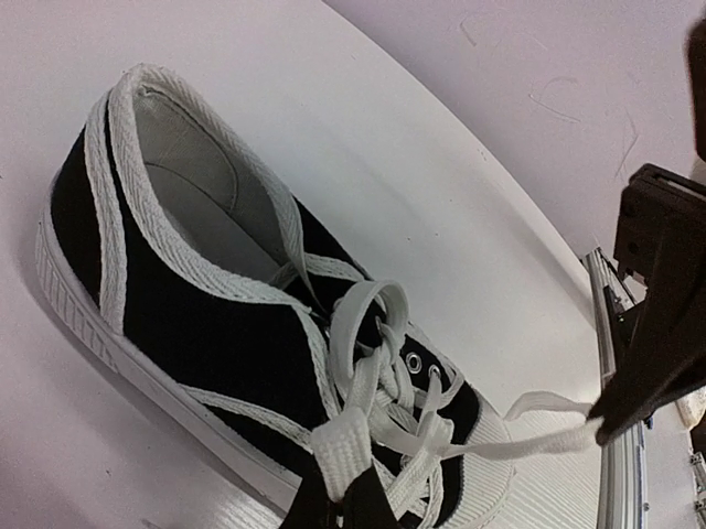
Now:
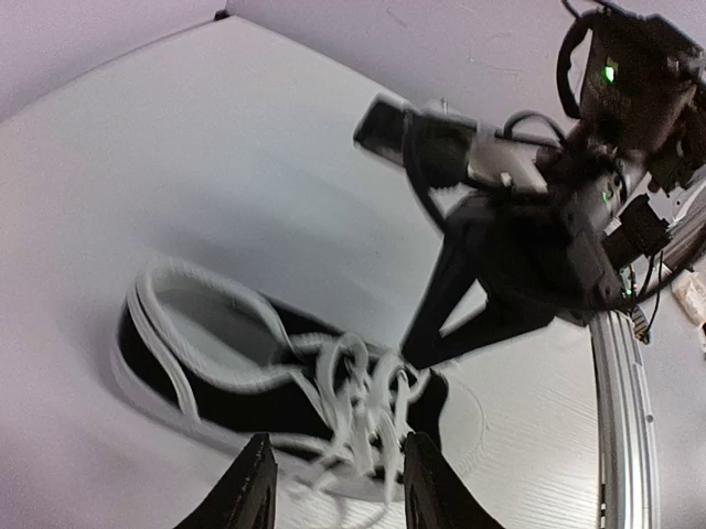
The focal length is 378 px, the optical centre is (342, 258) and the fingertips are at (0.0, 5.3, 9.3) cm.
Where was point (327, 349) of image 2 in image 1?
[360, 286]
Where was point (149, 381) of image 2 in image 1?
[68, 252]
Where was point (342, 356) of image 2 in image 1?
[373, 310]
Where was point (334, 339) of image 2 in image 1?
[366, 286]
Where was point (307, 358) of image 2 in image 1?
[323, 297]
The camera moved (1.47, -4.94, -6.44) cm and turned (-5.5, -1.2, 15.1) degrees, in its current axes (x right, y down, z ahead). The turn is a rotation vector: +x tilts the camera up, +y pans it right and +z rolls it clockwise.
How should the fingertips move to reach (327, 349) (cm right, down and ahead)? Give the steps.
In image 1: (360, 286)
Lens distortion: small
Without the rotation = (360, 286) rotated by (5.5, 1.2, -15.1) degrees = (370, 243)
Disparity in y = 243 − 349 = -106 px
Pixels from centre = 243 − 258 = -15 px
Depth = (focal length × move down − pixels from centre × move ahead) / disparity = (378 × (-4.94) − (-15) × (-6.44)) / (-106) = (-1867.32 − 96.6) / (-106) = -1963.92 / (-106) = 18.5 cm
Right of the camera = (x − centre x) × depth / focal length = (327 − 342) × 18.5 / 378 = -0.7 cm
Down from the camera = (y − centre y) × depth / focal length = (349 − 258) × 18.5 / 378 = 4.5 cm
From the fingertips = (right, down, depth) − fingertips = (-0.7, 4.5, 18.5) − (0.0, 5.3, 9.3) = (-0.7, -0.8, 9.2) cm
Between the fingers? no
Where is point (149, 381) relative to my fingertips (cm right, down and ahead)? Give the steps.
In image 1: (68, 252)
Lens distortion: too large to triangulate
Depth ≈ 16.0 cm
Right of the camera ≈ -9.3 cm
Down from the camera ≈ 6.0 cm
From the fingertips = (right, down, depth) − fingertips = (-9.3, 6.0, 16.0) − (0.0, 5.3, 9.3) = (-9.3, 0.7, 6.7) cm
Between the fingers? no
